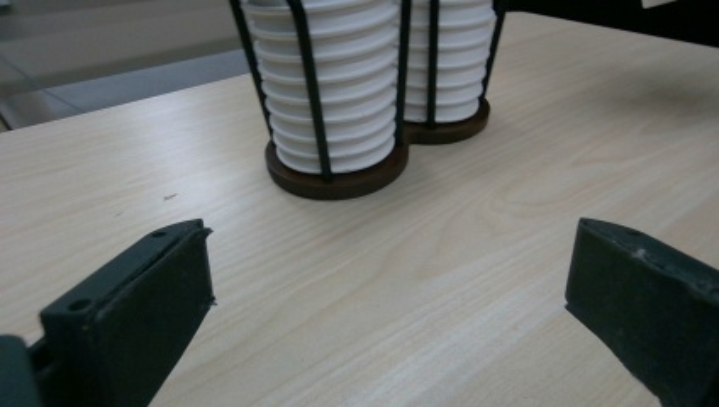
pixel (623,217) z-depth (centimeters): 21.6
depth of pixel (540,21) (centimeters): 56.2
measured depth of pixel (668,382) (centimeters): 6.5
pixel (624,95) observed depth (centimeters): 34.4
